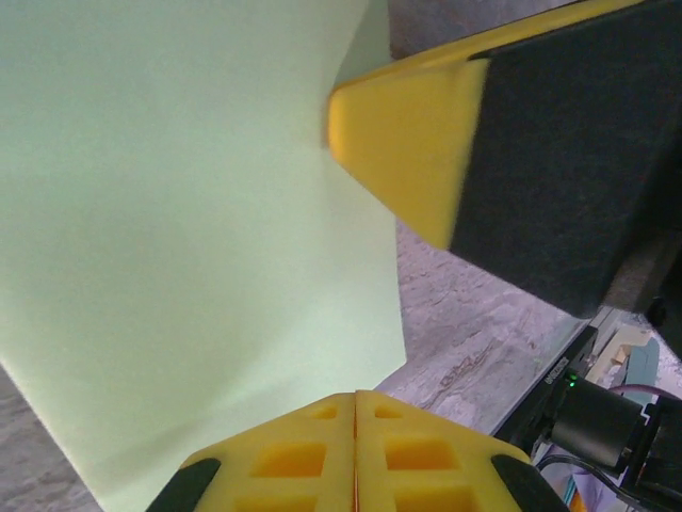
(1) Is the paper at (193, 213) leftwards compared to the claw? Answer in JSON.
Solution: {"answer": true}
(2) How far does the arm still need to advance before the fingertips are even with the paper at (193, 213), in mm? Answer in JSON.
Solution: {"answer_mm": 9}
